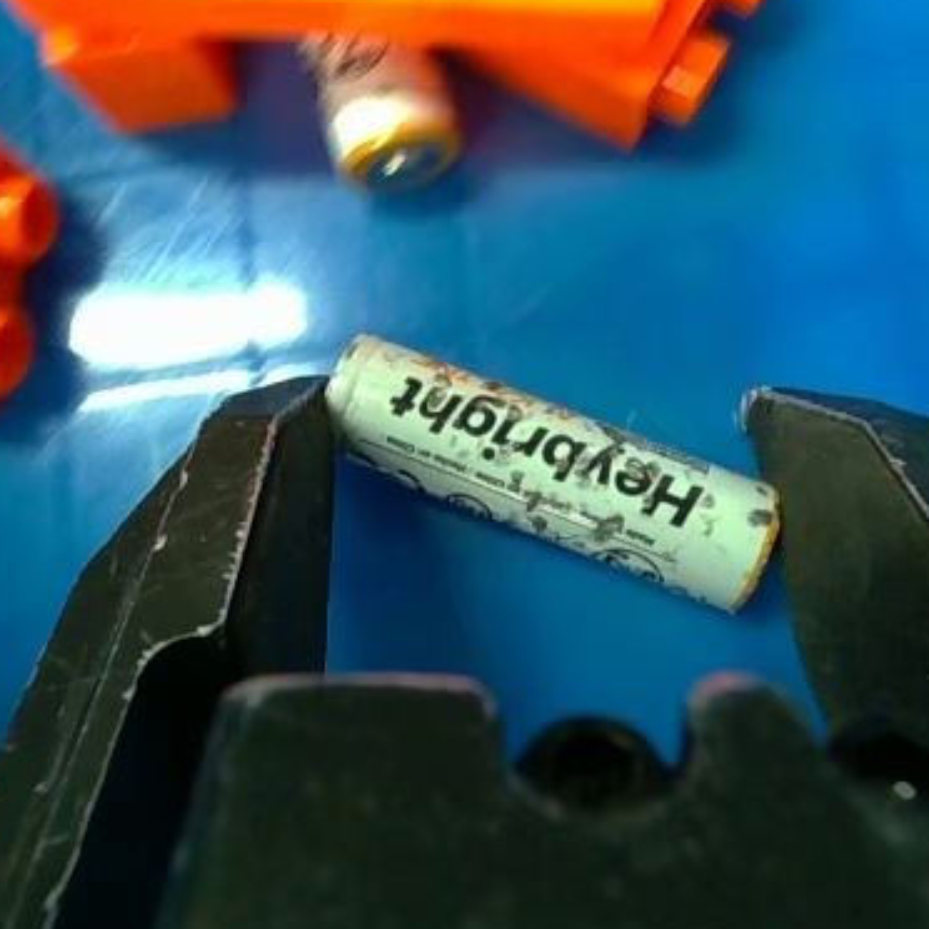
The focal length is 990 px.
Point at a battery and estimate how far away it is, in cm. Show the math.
Location: (553, 473)
Edges: (325, 389), (770, 556)
Span in the image = √((770 − 325)² + (556 − 389)²) = 475 px
Real span ≈ 4.8 cm
Distance from the camera = focal length × real span / span in the image = 990 × 4.8 / 475 = 10.0 cm
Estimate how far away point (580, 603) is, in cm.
11.0
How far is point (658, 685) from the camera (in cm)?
10.8
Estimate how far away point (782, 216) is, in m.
0.117
